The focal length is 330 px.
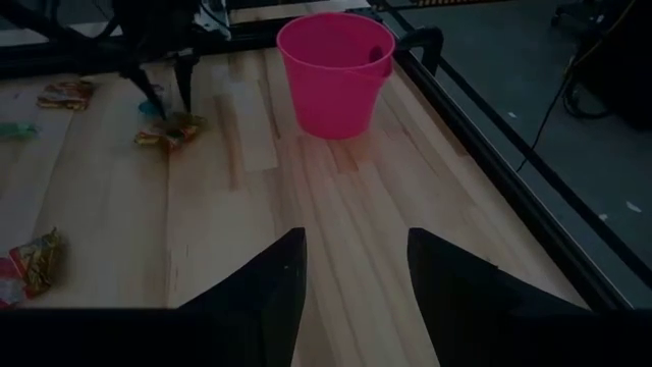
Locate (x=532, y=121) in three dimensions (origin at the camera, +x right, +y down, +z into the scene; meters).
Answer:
(1.149, -0.358, 1.854)

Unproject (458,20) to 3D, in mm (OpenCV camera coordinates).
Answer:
(1068, -1349, 2696)

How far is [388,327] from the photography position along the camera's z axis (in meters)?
0.295

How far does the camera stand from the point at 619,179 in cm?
156.6

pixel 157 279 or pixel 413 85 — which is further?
pixel 413 85

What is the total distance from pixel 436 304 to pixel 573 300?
321 millimetres

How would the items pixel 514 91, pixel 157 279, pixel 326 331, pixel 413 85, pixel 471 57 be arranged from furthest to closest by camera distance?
1. pixel 471 57
2. pixel 514 91
3. pixel 413 85
4. pixel 157 279
5. pixel 326 331

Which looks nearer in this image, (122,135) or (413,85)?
(122,135)

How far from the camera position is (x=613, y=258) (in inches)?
50.99

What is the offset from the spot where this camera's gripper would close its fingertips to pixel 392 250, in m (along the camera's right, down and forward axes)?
(0.056, 0.049, 0.237)

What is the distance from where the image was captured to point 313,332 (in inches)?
11.46

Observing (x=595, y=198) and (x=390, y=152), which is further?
(x=595, y=198)

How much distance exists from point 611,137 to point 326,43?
2.012m

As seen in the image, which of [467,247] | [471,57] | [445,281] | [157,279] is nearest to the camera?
[445,281]

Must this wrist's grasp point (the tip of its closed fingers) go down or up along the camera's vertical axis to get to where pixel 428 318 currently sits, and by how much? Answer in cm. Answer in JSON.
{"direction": "down", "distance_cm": 1.8}

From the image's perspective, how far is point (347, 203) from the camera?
38.5cm

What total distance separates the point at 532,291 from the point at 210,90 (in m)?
0.541

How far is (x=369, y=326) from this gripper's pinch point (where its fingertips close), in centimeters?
21.7

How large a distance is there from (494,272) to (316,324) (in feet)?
0.823

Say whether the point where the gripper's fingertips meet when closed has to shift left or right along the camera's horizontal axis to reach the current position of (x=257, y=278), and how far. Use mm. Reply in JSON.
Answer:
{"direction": "left", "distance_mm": 26}

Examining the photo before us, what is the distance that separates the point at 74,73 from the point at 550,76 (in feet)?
8.340

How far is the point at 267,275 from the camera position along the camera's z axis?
7.1 centimetres

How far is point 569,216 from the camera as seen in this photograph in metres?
1.424

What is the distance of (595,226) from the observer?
138.9 centimetres

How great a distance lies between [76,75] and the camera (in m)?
0.545

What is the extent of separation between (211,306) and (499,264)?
0.348 metres

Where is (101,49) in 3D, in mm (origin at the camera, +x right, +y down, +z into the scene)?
(-370, -220, 531)
